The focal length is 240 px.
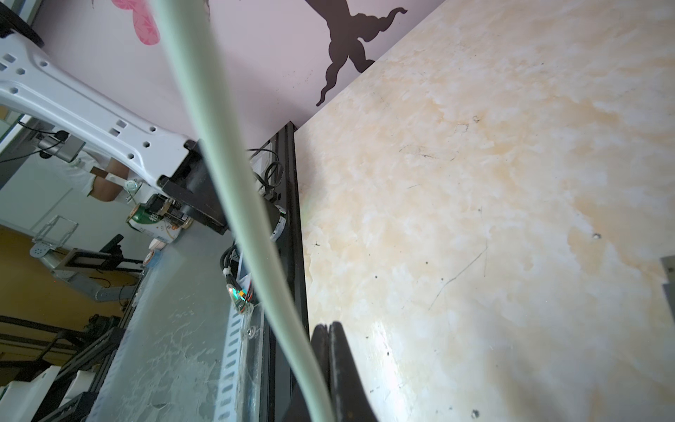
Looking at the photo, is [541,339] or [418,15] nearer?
[541,339]

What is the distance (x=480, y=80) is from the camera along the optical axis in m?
0.273

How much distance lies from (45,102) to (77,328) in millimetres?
3052

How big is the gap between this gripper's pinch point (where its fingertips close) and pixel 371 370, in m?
0.122

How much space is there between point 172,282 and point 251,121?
384 millimetres

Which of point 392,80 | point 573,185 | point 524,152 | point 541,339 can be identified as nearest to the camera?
point 541,339

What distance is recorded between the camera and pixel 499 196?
0.193m

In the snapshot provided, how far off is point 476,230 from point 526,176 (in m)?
0.056

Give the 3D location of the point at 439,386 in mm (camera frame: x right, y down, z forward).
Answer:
(73, 114, 155)

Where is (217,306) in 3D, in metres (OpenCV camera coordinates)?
(-0.165, 0.150, 0.355)

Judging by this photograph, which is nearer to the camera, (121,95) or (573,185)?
(573,185)

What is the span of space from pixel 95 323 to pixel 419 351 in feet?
10.368

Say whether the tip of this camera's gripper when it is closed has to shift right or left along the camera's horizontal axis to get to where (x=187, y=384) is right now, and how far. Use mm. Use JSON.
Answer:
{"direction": "left", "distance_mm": 178}

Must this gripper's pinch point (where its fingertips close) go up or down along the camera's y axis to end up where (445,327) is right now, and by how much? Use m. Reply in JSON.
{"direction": "down", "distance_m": 0.035}

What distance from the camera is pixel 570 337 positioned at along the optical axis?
13.2 cm

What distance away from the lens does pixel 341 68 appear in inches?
21.18

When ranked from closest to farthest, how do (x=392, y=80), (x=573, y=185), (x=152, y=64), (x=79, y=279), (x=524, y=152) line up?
(x=573, y=185) → (x=524, y=152) → (x=392, y=80) → (x=152, y=64) → (x=79, y=279)

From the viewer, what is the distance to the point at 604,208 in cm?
15.1

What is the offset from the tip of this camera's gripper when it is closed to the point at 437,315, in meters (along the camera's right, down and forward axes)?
(0.083, 0.031, 0.082)

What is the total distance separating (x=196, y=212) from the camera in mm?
257

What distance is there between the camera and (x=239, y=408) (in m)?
0.234

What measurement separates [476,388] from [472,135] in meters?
0.201

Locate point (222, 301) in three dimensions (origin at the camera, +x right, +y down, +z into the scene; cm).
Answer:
(-15.7, 14.2, 35.5)

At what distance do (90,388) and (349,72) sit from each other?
2.756 feet

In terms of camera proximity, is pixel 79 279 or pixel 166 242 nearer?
pixel 166 242

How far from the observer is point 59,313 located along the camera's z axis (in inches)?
84.36

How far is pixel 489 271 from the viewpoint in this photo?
17.1cm
